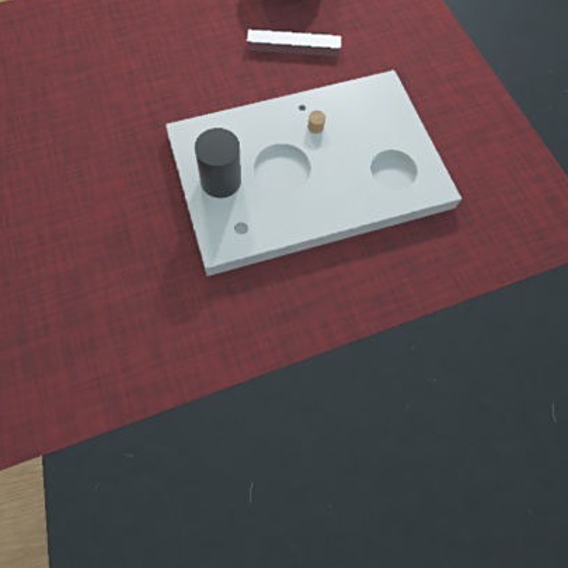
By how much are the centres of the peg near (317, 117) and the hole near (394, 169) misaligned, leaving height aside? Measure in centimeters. roughly 6.7 cm
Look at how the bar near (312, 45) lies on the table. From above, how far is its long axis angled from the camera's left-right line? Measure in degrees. roughly 4 deg
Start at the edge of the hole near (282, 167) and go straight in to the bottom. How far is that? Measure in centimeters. roughly 0.7 cm
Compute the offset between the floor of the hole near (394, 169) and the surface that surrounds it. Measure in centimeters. roughly 0.9 cm
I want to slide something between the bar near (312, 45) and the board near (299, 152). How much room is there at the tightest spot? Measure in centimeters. roughly 3.8 cm
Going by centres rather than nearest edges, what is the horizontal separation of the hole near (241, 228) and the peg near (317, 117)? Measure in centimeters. roughly 10.2 cm
